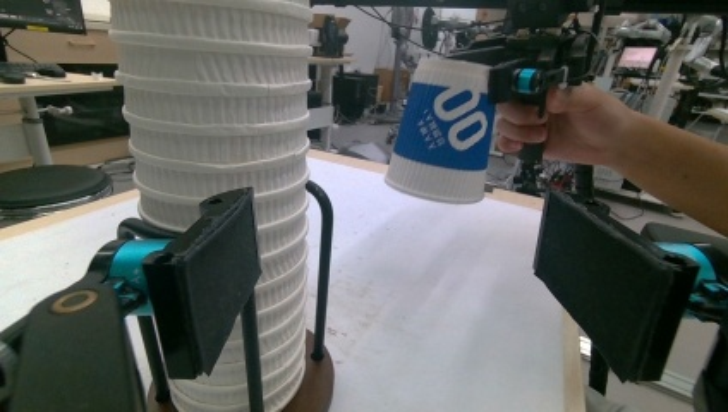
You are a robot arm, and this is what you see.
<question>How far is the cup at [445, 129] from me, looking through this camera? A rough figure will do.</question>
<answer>roughly 25 cm</answer>
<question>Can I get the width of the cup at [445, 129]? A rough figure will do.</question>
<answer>roughly 6 cm</answer>
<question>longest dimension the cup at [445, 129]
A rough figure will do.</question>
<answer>roughly 9 cm</answer>
